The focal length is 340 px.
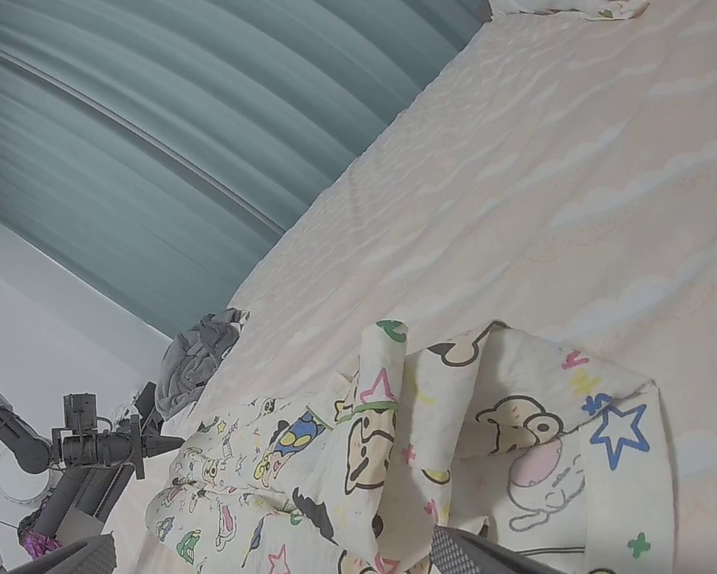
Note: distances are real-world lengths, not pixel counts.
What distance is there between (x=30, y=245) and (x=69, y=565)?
3425 mm

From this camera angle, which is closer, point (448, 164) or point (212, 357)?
point (448, 164)

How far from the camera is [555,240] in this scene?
21.0 centimetres

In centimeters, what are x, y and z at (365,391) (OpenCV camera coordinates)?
(0.4, 4.5, 14.4)

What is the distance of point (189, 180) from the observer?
165.4 centimetres

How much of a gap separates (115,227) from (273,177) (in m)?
1.206

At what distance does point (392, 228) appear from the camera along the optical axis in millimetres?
455

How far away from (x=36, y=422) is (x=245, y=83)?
267.3 cm

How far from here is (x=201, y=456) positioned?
422 mm

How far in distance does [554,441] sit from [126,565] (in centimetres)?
70.9

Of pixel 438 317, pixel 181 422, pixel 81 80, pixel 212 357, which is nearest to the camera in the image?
pixel 438 317

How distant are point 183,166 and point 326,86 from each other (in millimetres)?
829

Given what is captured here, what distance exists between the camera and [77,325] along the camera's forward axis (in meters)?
2.113

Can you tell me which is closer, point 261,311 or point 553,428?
point 553,428

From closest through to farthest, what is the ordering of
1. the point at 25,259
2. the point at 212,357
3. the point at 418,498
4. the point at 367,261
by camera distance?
the point at 418,498 → the point at 367,261 → the point at 212,357 → the point at 25,259

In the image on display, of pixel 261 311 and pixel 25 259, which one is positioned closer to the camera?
pixel 261 311

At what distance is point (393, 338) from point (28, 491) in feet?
10.084

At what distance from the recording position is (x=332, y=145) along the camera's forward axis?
59.21 inches

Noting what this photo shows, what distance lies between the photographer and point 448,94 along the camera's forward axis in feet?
2.380

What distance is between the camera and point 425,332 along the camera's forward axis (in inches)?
9.39

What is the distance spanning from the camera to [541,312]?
6.81 inches

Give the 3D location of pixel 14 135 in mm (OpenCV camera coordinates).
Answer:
(-2130, -1199, 1472)

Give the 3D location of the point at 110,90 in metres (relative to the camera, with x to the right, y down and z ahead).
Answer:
(-1.157, -1.096, 1.356)
